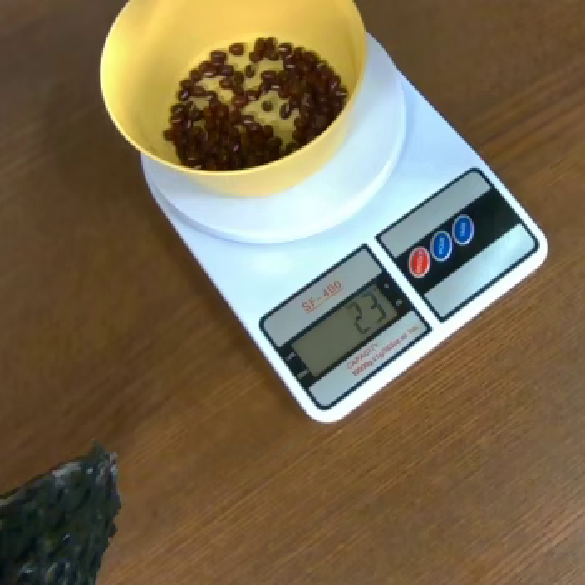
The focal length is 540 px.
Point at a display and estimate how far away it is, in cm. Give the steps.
Location: (364, 314)
Edge pixels: (302, 359), (385, 299)
Span in the image = √((385 - 302)² + (359 - 299)²) = 102 px
Real span ≈ 5.1 cm
Distance from the camera = focal length × real span / span in the image = 540 × 5.1 / 102 = 27.0 cm
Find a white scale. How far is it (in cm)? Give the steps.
Location: (358, 263)
Edge pixels: (226, 300), (453, 130)
Span in the image = √((453 - 226)² + (300 - 130)²) = 284 px
Real span ≈ 15.2 cm
Distance from the camera = focal length × real span / span in the image = 540 × 15.2 / 284 = 28.9 cm
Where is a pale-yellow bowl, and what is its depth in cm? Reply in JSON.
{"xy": [165, 34], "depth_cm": 26.5}
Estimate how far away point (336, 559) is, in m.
0.257
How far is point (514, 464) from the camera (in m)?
0.267
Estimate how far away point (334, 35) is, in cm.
26.7
